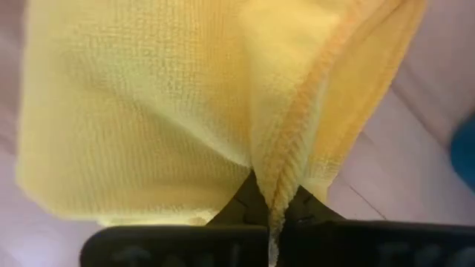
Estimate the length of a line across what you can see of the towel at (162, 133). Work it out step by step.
Real size ≈ 16.0 cm
Opposite edges: (18, 133), (358, 133)
Size in the image = 358 − 18 = 340 px
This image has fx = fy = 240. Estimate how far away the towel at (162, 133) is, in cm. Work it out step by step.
Depth = focal length × real size ÷ size in the image = 240 × 16.0 ÷ 340 = 11.3 cm
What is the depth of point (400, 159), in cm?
12.1
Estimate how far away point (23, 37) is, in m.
0.110
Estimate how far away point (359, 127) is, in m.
0.114
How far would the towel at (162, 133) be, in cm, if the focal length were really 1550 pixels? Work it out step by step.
Depth = focal length × real size ÷ size in the image = 1550 × 16.0 ÷ 340 = 72.9 cm
